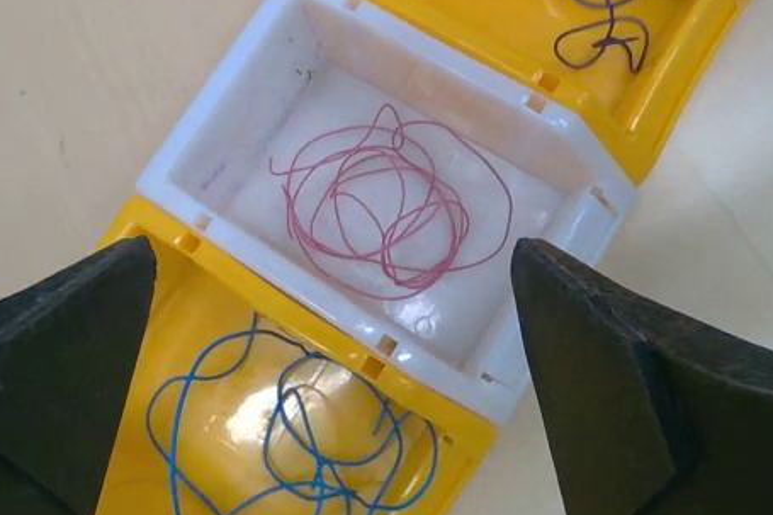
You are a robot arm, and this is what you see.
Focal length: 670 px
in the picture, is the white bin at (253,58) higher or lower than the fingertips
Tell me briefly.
The white bin at (253,58) is higher in the picture.
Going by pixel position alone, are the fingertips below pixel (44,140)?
Yes.
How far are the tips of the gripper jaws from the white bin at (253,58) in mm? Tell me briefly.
The separation between the fingertips and the white bin at (253,58) measures 158 mm.
